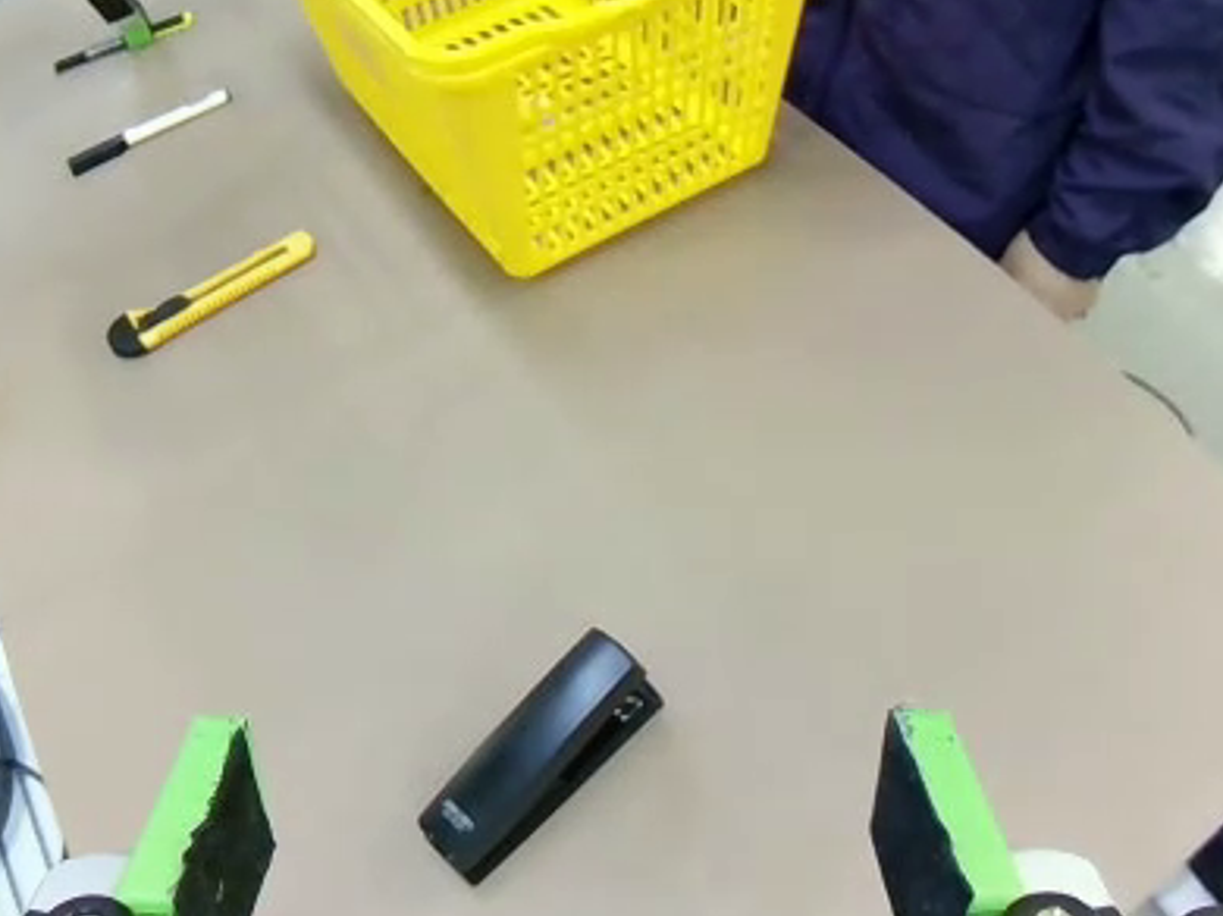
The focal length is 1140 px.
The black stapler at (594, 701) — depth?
Depth: 0.452 m.
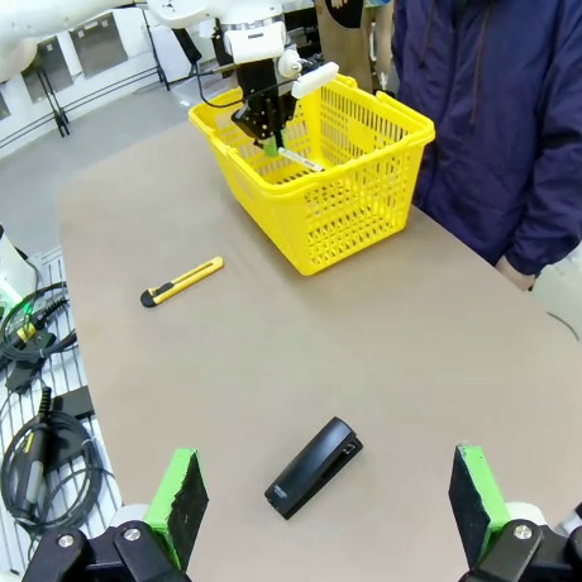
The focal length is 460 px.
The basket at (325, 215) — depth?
Depth: 0.588 m.
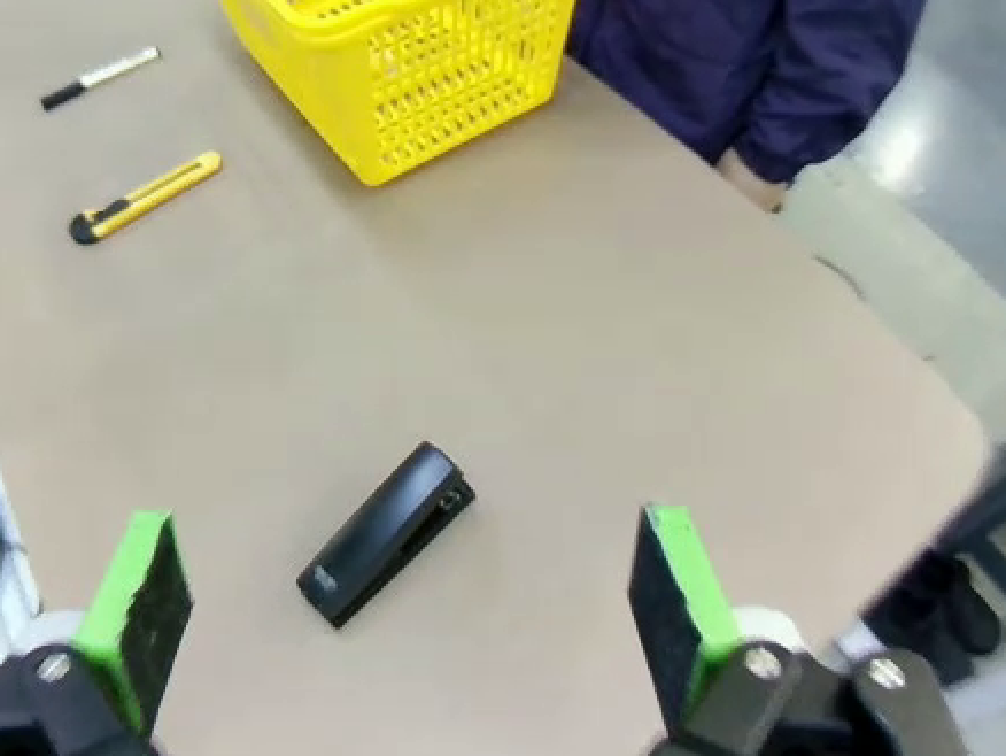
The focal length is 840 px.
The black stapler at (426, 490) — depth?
Depth: 0.455 m.
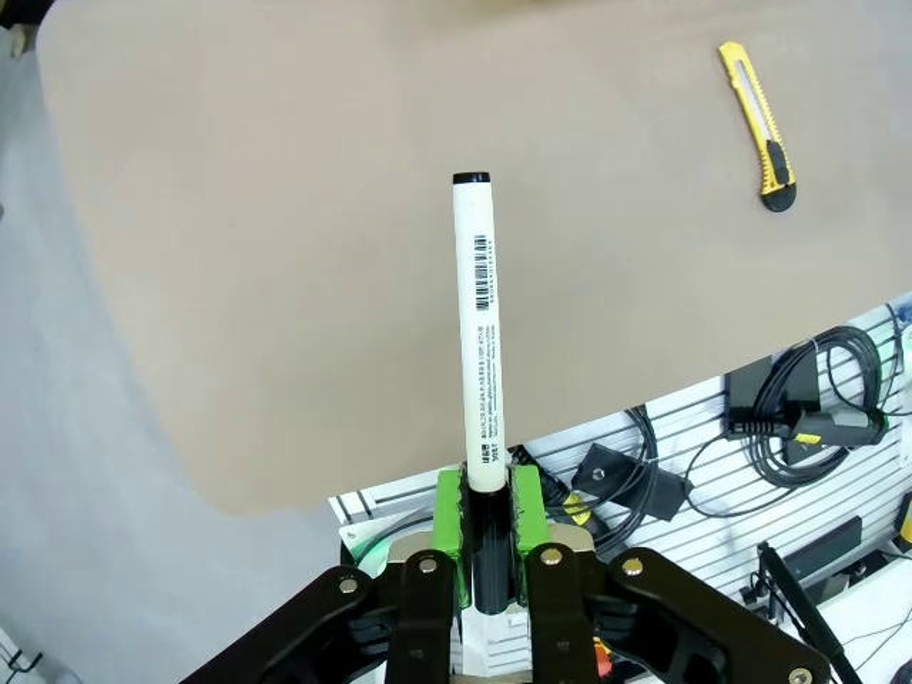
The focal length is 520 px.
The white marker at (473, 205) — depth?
Depth: 0.116 m.
